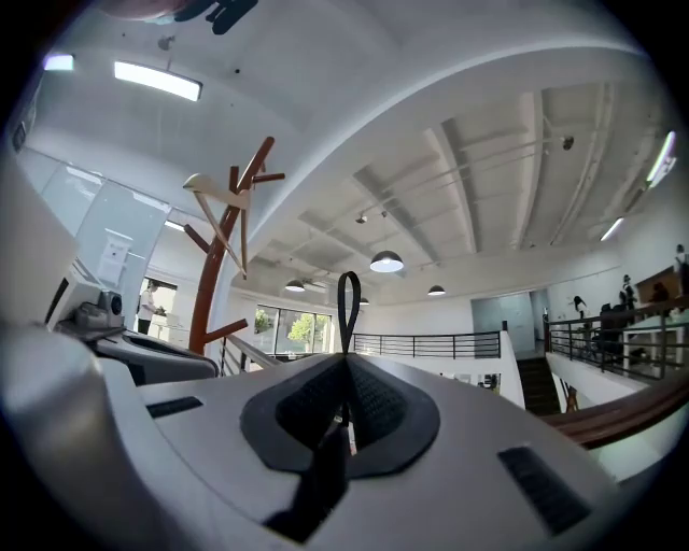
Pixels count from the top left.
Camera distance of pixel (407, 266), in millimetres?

about 5568 mm

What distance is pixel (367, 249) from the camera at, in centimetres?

about 475.7 cm

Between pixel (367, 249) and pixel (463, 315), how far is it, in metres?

about 3.870 m

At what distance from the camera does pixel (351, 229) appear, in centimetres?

about 393.5 cm

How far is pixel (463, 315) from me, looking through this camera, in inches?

about 181.1 in

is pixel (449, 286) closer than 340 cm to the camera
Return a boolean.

false

